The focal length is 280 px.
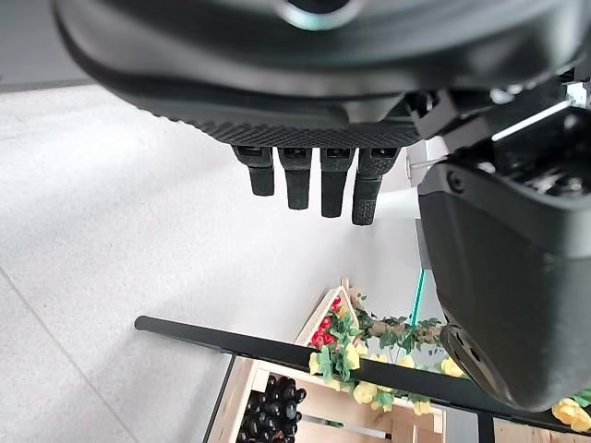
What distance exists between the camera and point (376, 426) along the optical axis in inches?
20.86

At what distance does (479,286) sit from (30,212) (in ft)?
2.284

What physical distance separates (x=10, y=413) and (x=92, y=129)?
547mm

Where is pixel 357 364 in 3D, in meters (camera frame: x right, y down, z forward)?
(0.067, 0.182, 0.383)

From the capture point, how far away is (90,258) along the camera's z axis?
0.579 metres

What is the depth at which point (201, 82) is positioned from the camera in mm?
52

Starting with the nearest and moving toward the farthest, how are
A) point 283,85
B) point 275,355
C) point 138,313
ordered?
point 283,85 → point 275,355 → point 138,313

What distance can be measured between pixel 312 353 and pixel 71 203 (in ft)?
1.818

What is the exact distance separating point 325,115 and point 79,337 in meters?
0.712

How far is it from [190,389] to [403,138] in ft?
2.896

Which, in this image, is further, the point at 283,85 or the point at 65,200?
the point at 65,200

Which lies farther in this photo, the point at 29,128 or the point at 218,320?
the point at 218,320

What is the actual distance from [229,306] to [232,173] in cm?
44.7

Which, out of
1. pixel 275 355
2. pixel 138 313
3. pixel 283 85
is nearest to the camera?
pixel 283 85

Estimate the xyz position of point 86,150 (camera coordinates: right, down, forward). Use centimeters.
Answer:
(-46.6, -16.8, 58.3)

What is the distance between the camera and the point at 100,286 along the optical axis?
1.935 feet

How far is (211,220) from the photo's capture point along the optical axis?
863 millimetres

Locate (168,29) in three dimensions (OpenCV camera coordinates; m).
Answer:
(-0.022, -0.031, 0.043)

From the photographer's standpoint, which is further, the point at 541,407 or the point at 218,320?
the point at 218,320

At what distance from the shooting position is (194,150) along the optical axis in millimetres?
819

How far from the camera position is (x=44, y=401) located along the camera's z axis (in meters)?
0.496

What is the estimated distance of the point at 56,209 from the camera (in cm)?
53.5

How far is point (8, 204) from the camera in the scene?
0.474 m
